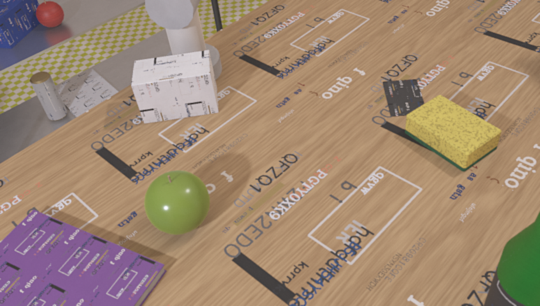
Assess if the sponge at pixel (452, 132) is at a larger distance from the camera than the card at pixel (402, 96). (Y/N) N
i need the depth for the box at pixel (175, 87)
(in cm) 78.9 centimetres
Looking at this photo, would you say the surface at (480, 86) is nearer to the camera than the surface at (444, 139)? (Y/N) N
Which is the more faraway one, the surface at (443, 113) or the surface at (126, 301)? The surface at (443, 113)
